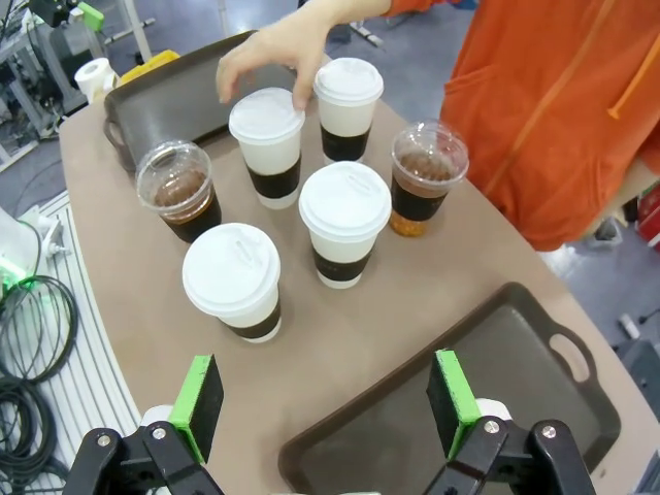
Depth reading at point <284, 303> in centimeters? Digits only.
Answer:
47.9
Quick one: depth of point <112, 125> in centimeters? Digits only.
Answer:
62.4
Who is nearer to the camera, point <106, 43> or point <285, 45>?
Answer:
point <285, 45>
Work out how far point <182, 54> is from point <112, 125>. (in centimeters) Digits only.
Answer:
209.5
What's the z-distance of point <553, 52> from the camera in centimeters? Digits only.
Answer:
40.3
Measure the straight-line distance from point <106, 43> to point <285, 45>. (in centimeters) Digits only.
Answer:
303.7
